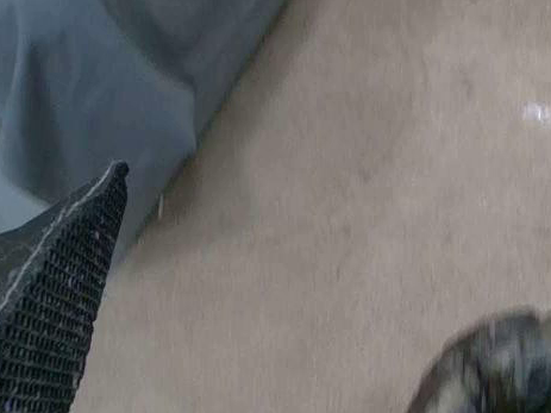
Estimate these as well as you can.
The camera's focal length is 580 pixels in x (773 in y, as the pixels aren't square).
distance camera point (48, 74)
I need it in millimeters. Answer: 497 millimeters.
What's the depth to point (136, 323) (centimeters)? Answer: It's about 63.1 centimeters away.
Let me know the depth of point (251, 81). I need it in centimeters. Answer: Maybe 85.1 centimeters.
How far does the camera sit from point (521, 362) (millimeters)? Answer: About 258 millimeters.
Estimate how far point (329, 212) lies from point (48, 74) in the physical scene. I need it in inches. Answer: That's roughly 13.3 inches.
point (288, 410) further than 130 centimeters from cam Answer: No.
